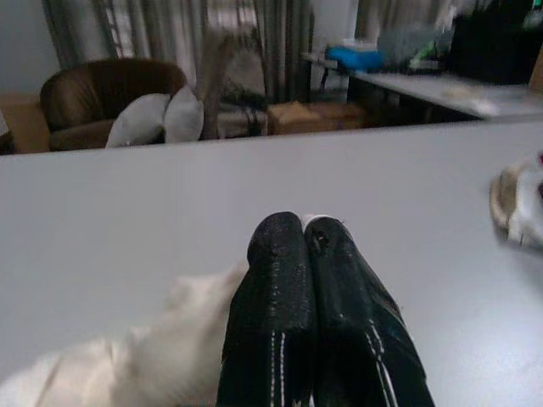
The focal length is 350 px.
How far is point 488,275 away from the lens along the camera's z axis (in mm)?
319

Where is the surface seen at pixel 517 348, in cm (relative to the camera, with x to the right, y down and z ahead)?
(17.6, 10.5, 24.9)

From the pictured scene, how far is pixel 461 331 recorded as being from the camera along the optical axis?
0.263m

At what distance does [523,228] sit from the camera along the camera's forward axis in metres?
0.363

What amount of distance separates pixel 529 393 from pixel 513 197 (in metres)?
0.266

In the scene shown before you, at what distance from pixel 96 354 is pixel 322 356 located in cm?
22.4

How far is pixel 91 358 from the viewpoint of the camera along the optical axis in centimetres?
22.7

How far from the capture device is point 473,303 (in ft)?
0.948

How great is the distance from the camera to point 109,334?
0.847 ft

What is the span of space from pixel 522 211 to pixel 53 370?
18.07 inches

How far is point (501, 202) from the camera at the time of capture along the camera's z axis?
1.424ft

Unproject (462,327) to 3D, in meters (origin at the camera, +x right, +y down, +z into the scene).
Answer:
(0.146, 0.096, 0.267)

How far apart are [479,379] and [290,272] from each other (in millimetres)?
233

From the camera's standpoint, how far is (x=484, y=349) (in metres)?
0.249

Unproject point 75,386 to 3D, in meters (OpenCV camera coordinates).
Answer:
(-0.120, 0.110, 0.208)

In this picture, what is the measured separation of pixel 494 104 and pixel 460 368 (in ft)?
2.828

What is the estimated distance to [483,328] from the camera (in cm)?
26.6

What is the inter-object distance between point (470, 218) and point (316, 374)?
41.1 centimetres
